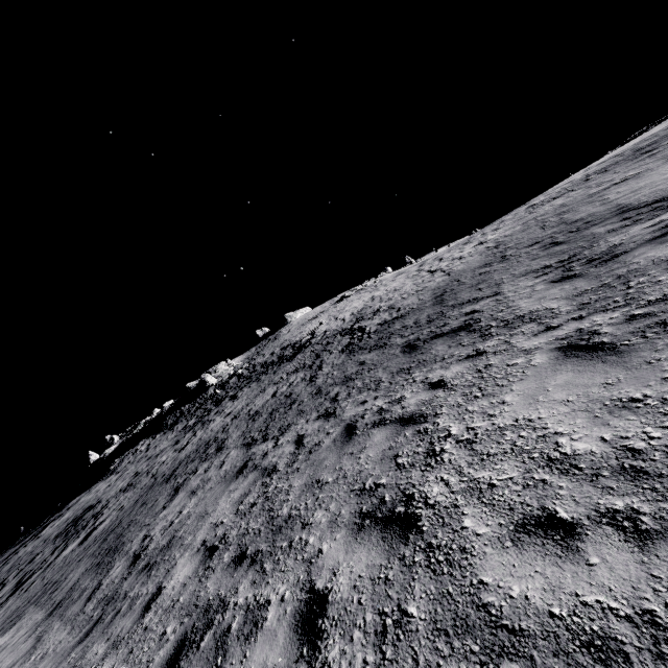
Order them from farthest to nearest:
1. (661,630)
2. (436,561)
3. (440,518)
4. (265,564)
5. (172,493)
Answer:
(172,493), (265,564), (440,518), (436,561), (661,630)

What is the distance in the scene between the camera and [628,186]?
456 inches

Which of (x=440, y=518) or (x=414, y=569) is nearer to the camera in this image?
(x=414, y=569)

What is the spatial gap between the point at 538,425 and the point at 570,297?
4.12 metres

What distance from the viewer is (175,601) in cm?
475

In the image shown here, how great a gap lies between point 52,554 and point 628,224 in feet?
81.4

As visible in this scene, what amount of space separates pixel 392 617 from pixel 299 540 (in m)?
2.03

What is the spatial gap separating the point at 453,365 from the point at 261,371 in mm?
26476

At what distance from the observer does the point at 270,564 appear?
13.0 ft

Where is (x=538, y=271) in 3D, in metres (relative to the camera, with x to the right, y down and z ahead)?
(5.67, -1.73, 9.28)

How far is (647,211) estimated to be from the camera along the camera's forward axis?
8188 millimetres

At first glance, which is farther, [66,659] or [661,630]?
[66,659]

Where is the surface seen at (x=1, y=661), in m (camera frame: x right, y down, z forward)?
(-7.25, 7.13, 7.28)

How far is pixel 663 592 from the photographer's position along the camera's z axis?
153 cm

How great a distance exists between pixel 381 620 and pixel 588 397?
2.66m

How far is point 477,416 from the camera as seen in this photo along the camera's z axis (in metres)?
4.08

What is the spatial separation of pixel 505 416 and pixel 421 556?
185 centimetres

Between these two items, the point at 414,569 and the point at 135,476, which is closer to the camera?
the point at 414,569

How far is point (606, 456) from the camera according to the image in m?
2.42

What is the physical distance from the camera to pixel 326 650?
239 centimetres

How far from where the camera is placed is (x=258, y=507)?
6.04 m

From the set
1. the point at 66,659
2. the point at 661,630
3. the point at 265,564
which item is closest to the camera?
the point at 661,630

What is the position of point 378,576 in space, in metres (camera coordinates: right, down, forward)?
(0.36, 1.96, 2.70)
